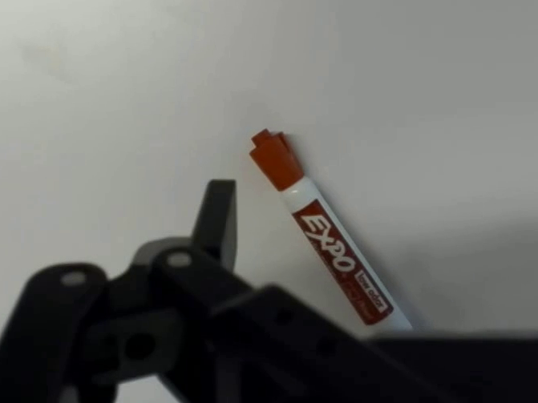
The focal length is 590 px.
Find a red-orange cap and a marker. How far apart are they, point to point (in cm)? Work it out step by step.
Red-orange cap: at (272, 155), depth: about 27.6 cm
Marker: at (378, 311), depth: about 28.0 cm
Offset across the image: about 9.0 cm
Depth offset = 28.0 - 27.6 = 0.4 cm
Distance = sqrt(offset across the image^2 + depth offset^2) = sqrt(9.0^2 + 0.4^2) = 9.0 cm
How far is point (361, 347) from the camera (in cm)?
8.6
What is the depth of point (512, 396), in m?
0.084
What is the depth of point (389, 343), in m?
0.100
